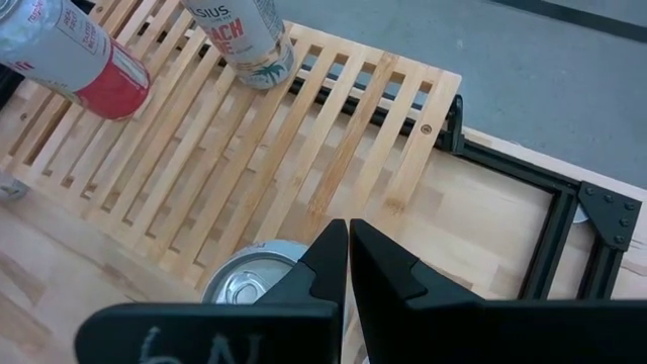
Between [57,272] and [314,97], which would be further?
[57,272]

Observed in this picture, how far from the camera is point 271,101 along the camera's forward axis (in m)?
0.295

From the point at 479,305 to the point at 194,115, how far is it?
0.318m

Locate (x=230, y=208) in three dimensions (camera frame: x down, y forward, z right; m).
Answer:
(0.025, 0.284, -0.078)

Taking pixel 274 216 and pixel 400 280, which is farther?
pixel 274 216

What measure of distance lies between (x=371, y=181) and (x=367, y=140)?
0.050 meters

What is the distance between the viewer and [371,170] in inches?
10.38

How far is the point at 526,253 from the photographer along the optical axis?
1.250 feet

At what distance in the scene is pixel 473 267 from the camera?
0.386m

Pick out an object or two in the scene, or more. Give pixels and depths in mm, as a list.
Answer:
- silver can (253, 283): 136 mm

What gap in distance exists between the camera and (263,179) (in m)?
0.278

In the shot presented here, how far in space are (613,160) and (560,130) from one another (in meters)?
0.195

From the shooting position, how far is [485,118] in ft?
4.175

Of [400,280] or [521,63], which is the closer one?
[400,280]

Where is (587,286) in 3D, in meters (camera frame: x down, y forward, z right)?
(0.116, 0.351, 0.288)

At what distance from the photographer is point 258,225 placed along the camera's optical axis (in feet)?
0.908

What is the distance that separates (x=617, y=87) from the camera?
123.6cm

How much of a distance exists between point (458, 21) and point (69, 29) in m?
1.525
